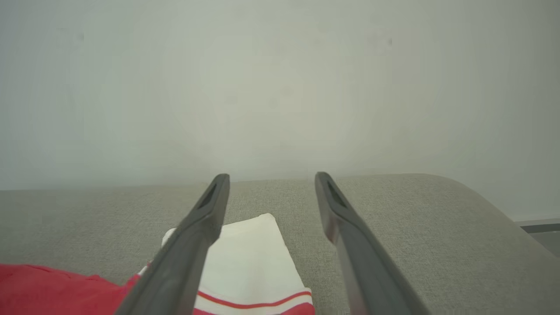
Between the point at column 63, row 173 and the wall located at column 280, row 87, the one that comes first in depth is the wall located at column 280, row 87.
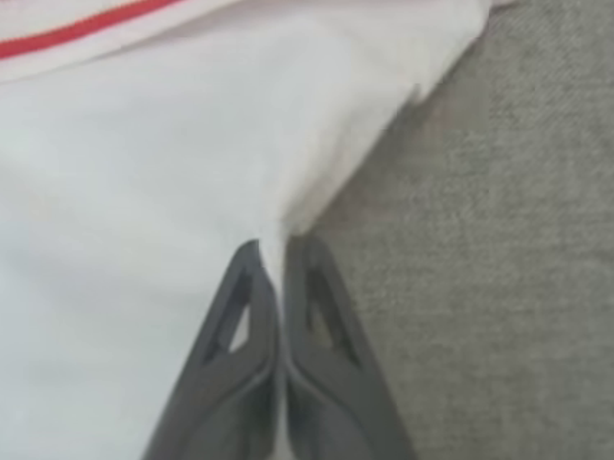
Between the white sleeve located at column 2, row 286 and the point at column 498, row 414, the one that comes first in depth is the point at column 498, row 414.
